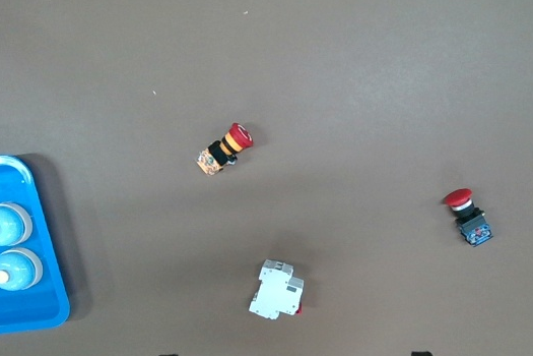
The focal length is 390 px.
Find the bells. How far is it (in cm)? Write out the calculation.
Position in the image: (7, 224)
Edge pixels: (13, 204), (13, 245)
Span in pixels = 245 - 204 = 41 px
Actual span ≈ 6.0 cm
Depth = focal length · actual span / span in pixels = 390 · 6.0 / 41 = 57.1 cm
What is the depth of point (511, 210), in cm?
56.9
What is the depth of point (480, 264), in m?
0.589
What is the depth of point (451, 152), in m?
0.553
